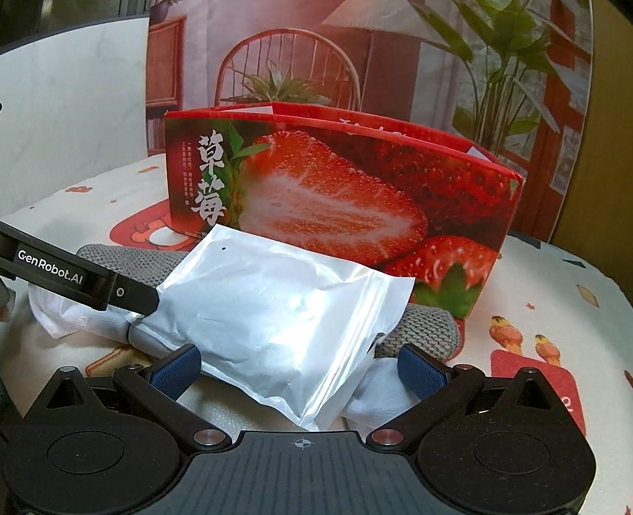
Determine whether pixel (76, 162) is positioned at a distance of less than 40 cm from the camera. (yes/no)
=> no
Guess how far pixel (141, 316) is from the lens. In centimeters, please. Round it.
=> About 17 cm from the camera.
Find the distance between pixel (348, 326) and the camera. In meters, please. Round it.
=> The depth is 0.15 m.
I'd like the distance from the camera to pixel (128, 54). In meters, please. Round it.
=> Depth: 0.81 m.
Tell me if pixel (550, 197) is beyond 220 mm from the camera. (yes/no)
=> yes
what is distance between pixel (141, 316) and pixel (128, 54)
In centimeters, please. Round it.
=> Straight line: 121 cm.
